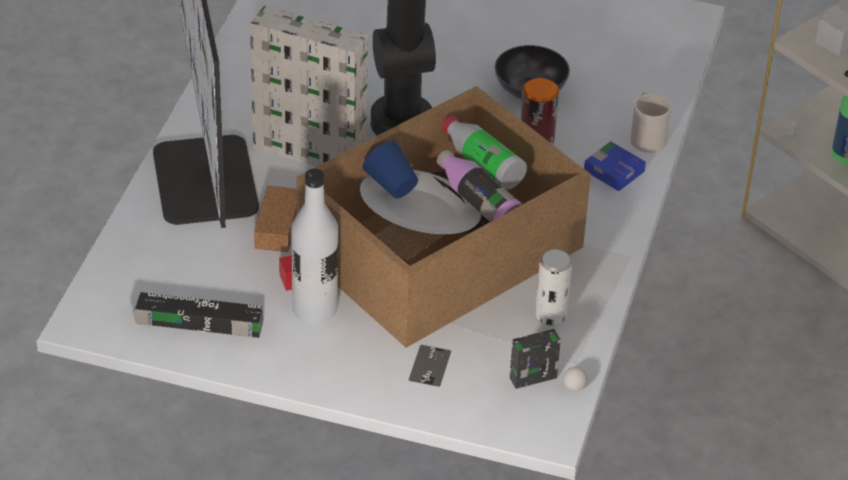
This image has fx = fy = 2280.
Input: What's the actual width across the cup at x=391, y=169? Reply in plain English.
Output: The true width of the cup at x=391, y=169 is 0.06 metres.
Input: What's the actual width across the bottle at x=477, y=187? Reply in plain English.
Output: The true width of the bottle at x=477, y=187 is 0.06 metres.
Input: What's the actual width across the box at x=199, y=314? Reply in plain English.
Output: The true width of the box at x=199, y=314 is 0.05 metres.
